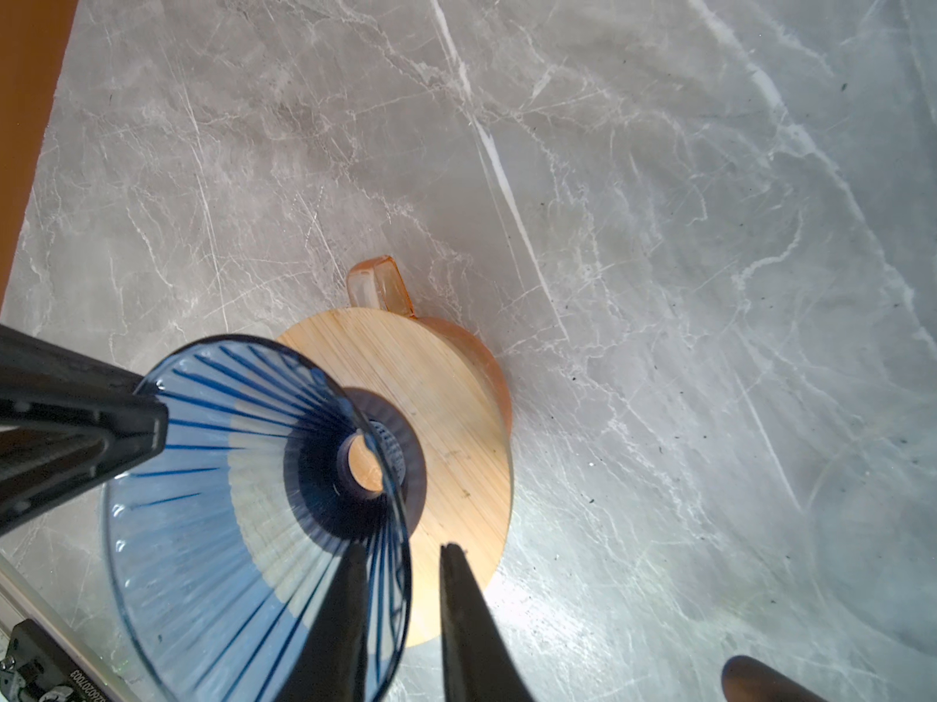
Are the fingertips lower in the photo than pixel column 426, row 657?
No.

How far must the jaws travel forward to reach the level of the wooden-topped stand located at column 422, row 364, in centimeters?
6.2 centimeters or so.

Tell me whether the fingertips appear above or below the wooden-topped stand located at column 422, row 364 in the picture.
In the picture, the fingertips are below the wooden-topped stand located at column 422, row 364.

